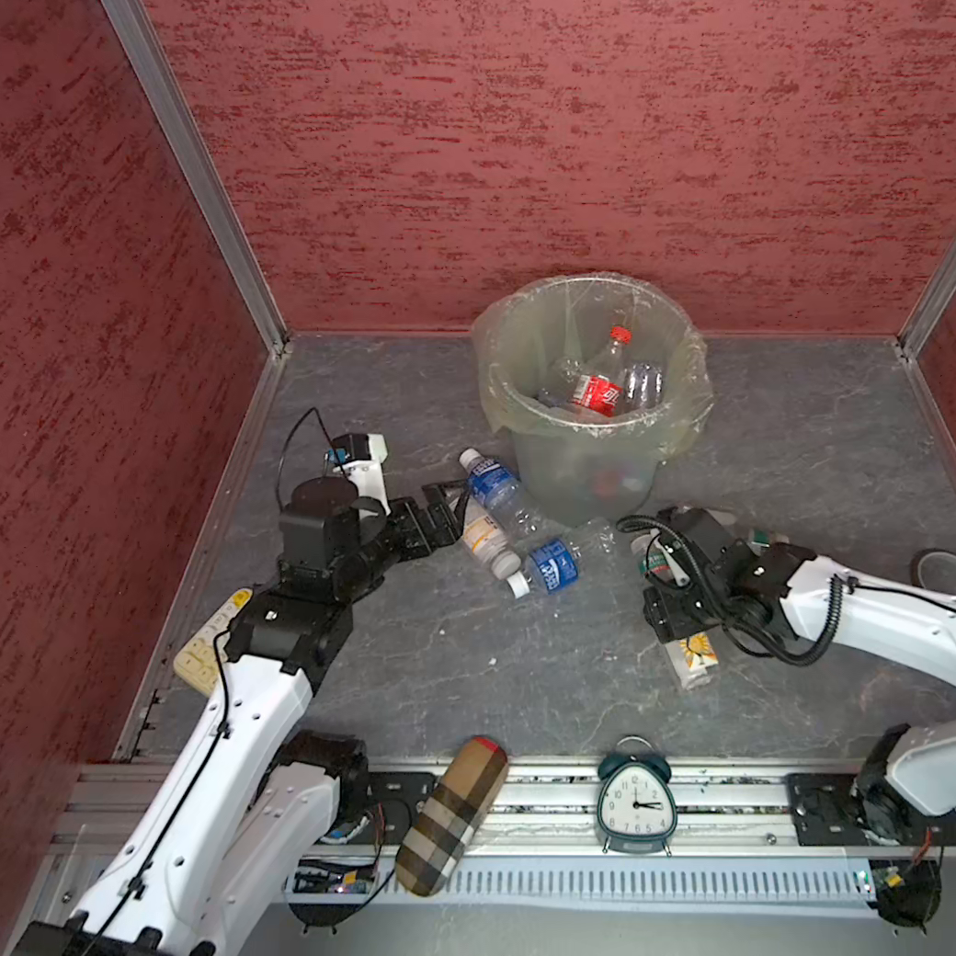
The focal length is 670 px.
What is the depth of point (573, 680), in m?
0.854
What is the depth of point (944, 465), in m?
1.084
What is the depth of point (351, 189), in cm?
103.6
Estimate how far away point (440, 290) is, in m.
1.186
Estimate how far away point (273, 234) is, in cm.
110.7
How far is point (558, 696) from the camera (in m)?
0.842
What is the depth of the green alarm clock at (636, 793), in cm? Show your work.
Real span ~ 8.4 cm
Opposite edges: (597, 793), (674, 793)
Span in pixels = 674 - 597 = 77 px
Depth = focal length * real span / span in pixels = 670 * 8.4 / 77 = 73.1 cm
